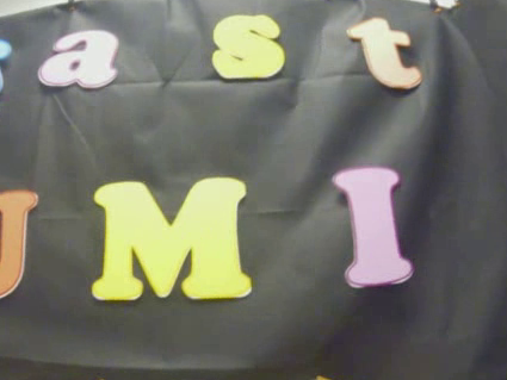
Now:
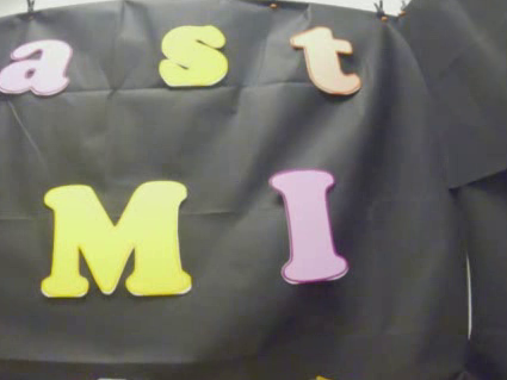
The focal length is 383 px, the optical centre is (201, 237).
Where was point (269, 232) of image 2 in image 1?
[332, 233]
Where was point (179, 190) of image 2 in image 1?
[237, 187]
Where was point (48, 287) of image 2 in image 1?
[99, 289]
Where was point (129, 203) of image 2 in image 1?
[185, 201]
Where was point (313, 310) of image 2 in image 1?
[376, 314]
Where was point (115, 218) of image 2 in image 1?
[170, 217]
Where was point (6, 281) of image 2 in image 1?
[55, 283]
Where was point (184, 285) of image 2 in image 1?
[243, 288]
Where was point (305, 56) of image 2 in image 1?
[364, 48]
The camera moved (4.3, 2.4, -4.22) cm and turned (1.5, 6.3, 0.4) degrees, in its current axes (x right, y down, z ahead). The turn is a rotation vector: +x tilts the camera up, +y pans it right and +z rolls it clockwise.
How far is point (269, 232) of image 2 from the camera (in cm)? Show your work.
In image 1: (332, 233)
Lens distortion: too large to triangulate
Estimated depth ≈ 90.8 cm
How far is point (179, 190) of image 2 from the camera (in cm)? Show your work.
In image 1: (237, 187)
Lens distortion: too large to triangulate
Estimated depth ≈ 92.9 cm
